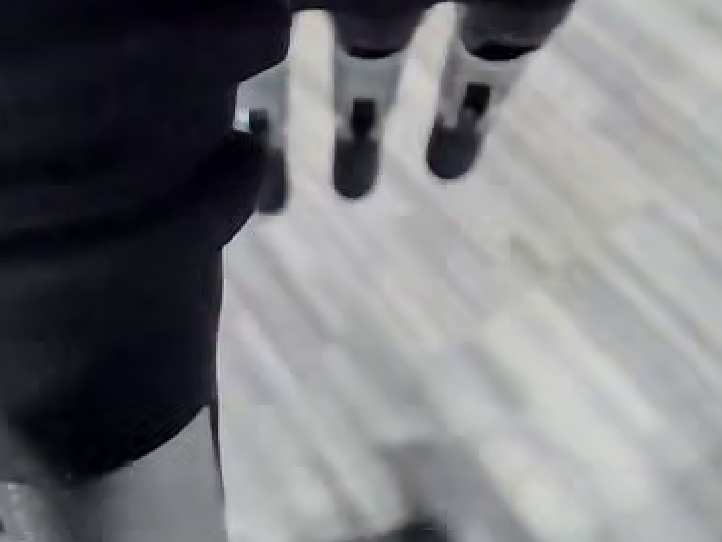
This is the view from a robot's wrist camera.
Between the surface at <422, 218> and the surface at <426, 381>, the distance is 19cm.
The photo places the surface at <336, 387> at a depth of 69cm.
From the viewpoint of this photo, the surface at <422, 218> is 71cm away.
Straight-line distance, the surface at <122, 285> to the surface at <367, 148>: 12cm.
